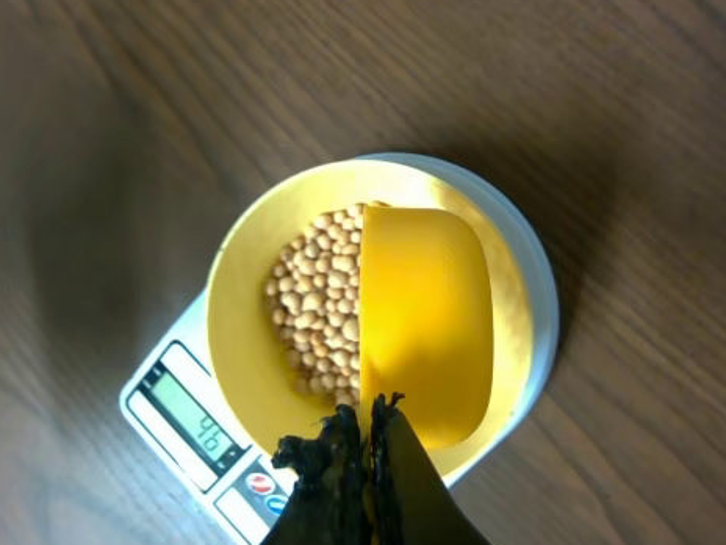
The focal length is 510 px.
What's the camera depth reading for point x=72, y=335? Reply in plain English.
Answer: Approximately 0.297 m.
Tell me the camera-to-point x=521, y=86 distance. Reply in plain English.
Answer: 0.244 m from the camera.
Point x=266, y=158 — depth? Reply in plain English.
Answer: Approximately 0.269 m.
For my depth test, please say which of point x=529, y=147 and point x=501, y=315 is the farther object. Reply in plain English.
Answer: Point x=529, y=147 is deeper.
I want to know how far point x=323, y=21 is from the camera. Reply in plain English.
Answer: 0.260 m, roughly.
